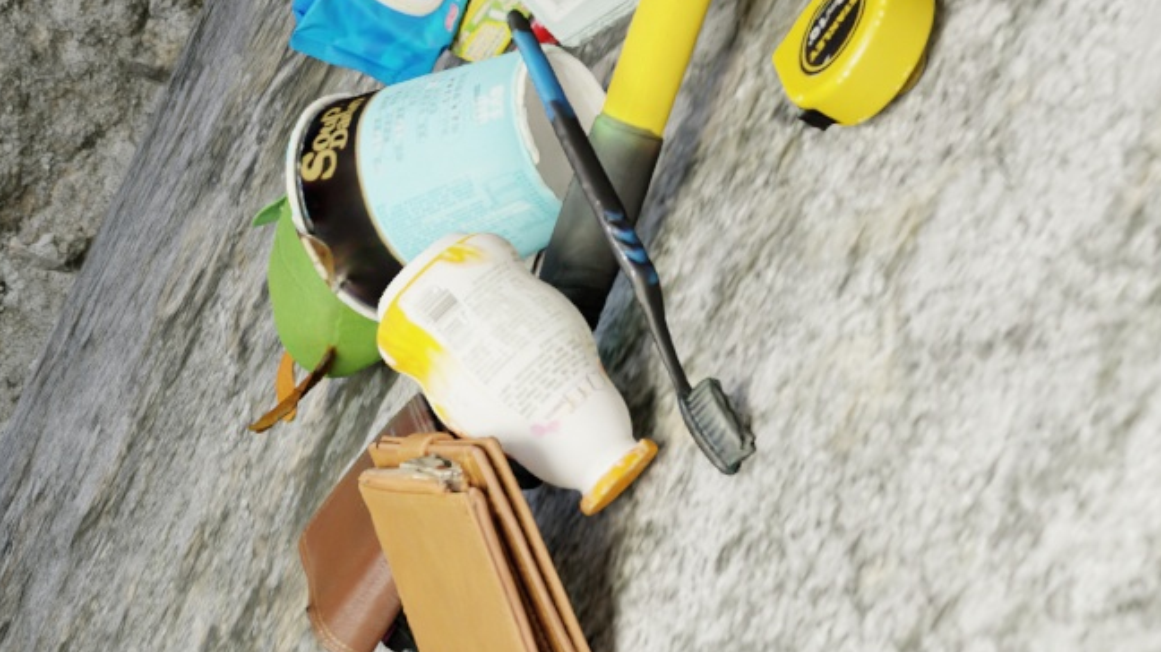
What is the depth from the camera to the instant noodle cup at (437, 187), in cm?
72.4
